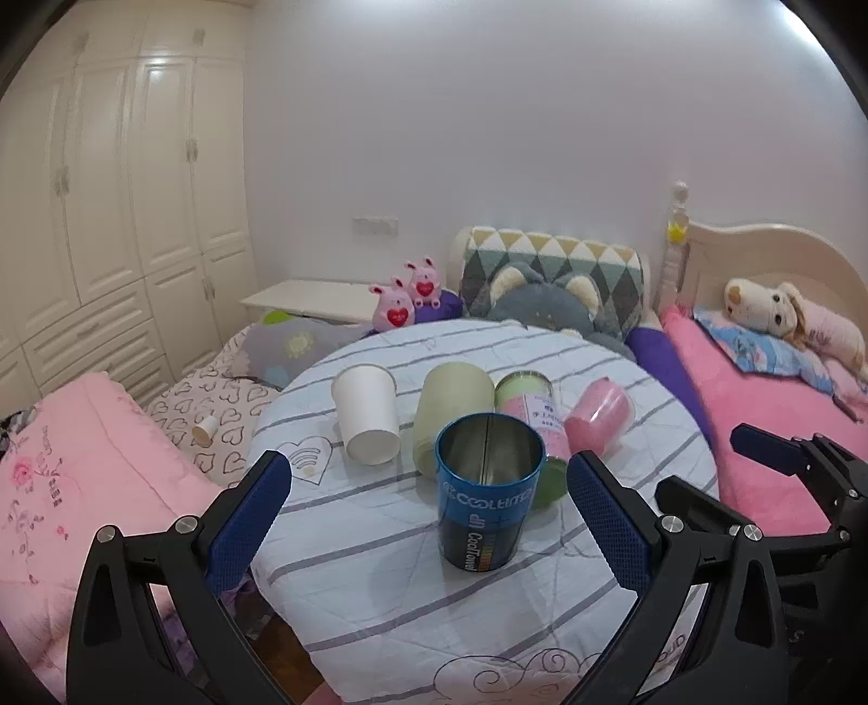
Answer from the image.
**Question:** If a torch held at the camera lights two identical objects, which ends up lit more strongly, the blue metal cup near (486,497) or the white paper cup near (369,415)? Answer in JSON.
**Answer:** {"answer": "the blue metal cup"}

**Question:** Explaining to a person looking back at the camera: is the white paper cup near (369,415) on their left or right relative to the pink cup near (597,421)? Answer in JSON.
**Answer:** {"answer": "right"}

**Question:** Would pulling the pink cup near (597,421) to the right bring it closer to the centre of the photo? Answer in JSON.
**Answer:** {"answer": "no"}

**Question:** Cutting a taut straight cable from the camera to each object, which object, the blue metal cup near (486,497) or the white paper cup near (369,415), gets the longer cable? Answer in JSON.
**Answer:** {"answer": "the white paper cup"}

